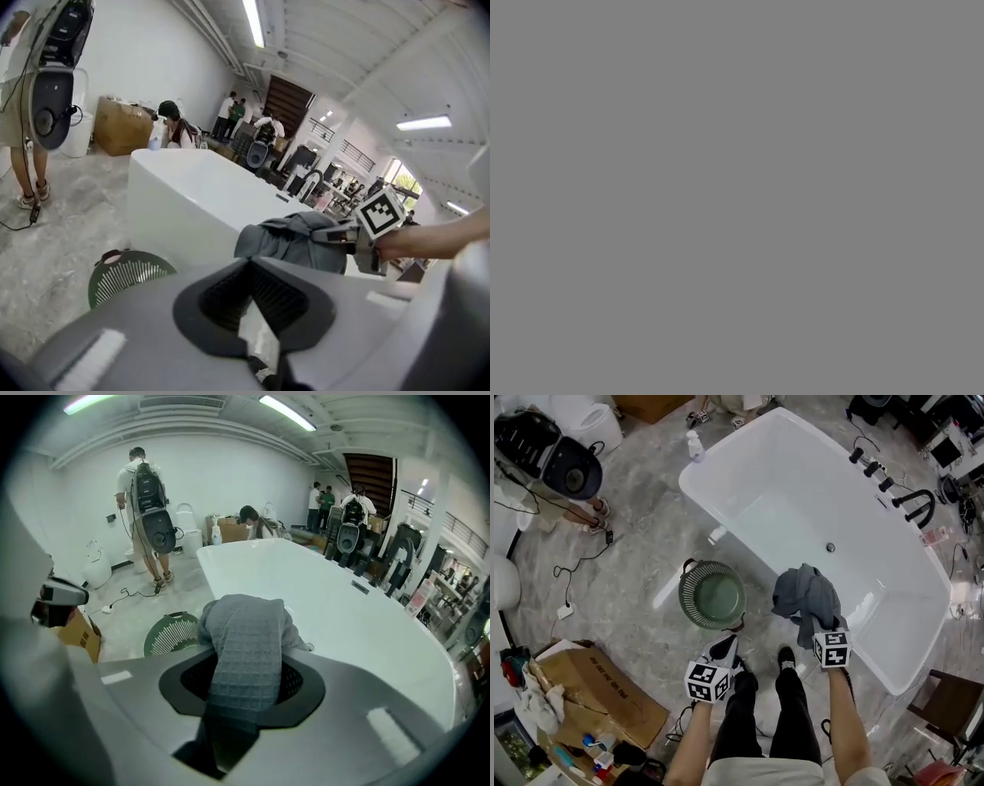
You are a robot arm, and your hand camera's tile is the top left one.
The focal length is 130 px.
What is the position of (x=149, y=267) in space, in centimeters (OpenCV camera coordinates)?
(-39.3, 29.6, 44.0)

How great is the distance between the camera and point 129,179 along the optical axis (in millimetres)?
476

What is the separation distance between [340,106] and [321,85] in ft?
2.225

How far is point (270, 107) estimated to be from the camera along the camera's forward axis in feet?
12.423

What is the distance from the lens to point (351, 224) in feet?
0.706

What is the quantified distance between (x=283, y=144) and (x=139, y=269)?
3.173m

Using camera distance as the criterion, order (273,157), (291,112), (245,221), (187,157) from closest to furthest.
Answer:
(245,221) → (187,157) → (273,157) → (291,112)

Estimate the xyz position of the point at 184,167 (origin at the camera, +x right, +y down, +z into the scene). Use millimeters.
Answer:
(-278, -130, 573)

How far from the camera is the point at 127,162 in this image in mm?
1266

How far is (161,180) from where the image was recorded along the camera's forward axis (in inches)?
16.20

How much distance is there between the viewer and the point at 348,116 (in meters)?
2.389

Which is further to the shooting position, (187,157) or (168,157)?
(187,157)

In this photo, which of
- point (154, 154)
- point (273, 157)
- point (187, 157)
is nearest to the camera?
point (154, 154)

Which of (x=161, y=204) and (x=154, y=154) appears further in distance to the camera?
(x=154, y=154)

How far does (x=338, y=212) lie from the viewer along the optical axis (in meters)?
3.572

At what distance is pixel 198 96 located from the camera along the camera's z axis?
9.145 feet

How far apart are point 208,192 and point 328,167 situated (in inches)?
141.78

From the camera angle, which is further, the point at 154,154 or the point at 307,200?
the point at 307,200

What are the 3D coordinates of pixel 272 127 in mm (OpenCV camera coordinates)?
(450, -1103, 1986)

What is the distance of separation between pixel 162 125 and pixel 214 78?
12.015 feet

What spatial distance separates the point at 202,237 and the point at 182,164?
36.8 centimetres

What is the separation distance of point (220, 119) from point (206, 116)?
524 millimetres

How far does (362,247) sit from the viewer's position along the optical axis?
0.594 ft
